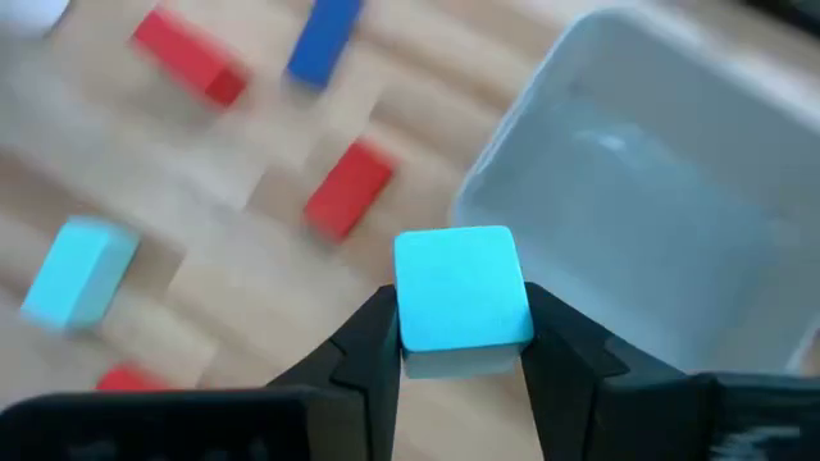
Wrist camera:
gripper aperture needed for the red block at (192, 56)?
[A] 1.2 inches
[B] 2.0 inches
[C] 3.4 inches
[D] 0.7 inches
[A] 1.2 inches

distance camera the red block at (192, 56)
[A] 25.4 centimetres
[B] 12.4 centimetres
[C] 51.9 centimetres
[A] 25.4 centimetres

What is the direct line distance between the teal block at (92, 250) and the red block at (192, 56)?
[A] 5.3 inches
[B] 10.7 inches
[A] 5.3 inches

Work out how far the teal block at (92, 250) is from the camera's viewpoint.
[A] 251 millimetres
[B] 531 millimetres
[A] 251 millimetres

